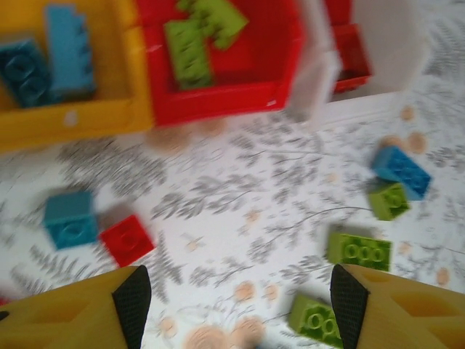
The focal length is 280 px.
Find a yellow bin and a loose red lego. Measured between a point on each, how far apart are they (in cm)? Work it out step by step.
Yellow bin: pixel (73, 116), depth ≈ 19.7 cm
Loose red lego: pixel (126, 238), depth ≈ 21.7 cm
Offset across the image ≈ 9.4 cm
Depth offset = 21.7 − 19.7 = 2.0 cm
Distance = √(offset across the image² + depth offset²) = √(9.4² + 2.0²) = 9.6 cm
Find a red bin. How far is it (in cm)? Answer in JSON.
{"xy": [218, 105], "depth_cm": 23.4}
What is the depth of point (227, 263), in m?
0.260
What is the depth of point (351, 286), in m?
0.078
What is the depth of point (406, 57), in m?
0.268
